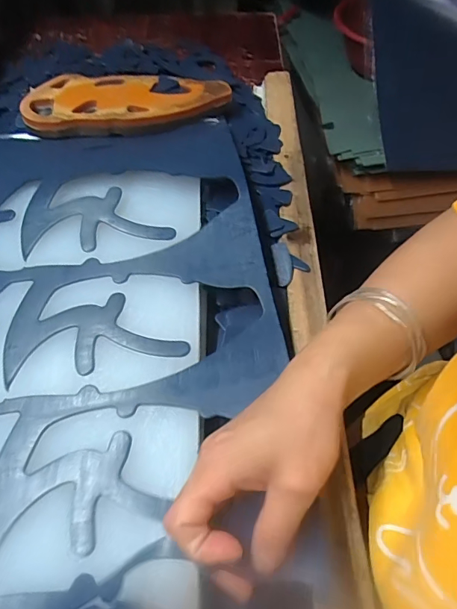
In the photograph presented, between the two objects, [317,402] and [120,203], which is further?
[120,203]

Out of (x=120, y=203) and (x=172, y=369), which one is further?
(x=120, y=203)

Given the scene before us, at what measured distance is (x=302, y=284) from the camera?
404 mm

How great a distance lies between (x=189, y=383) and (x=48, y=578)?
0.14 metres

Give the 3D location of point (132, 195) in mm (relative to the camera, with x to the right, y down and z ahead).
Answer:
(-90, -103, 418)

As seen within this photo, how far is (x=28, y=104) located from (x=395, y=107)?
105.3 centimetres

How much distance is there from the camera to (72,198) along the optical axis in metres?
0.42

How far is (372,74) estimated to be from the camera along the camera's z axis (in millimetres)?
978

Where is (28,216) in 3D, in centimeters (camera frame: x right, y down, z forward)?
(-18.4, -8.1, 40.8)

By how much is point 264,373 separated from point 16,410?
0.564ft

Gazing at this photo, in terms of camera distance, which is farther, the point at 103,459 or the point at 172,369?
the point at 172,369

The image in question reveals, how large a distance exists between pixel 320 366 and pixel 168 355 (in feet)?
0.41

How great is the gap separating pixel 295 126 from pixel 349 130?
44.9 centimetres

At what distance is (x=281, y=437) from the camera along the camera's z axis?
228 mm

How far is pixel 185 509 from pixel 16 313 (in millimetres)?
219

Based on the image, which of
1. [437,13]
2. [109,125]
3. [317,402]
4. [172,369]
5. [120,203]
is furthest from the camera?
[437,13]

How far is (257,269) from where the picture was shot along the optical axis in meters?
0.37

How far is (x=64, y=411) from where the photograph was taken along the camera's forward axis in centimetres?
30.2

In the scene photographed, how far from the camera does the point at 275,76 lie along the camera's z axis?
1.994ft

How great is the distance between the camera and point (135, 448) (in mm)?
289

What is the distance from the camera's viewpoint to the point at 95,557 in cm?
25.3

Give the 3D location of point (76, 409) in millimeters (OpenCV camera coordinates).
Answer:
(-104, 72, 303)

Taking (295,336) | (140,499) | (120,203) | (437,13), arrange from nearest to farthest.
(140,499) < (295,336) < (120,203) < (437,13)
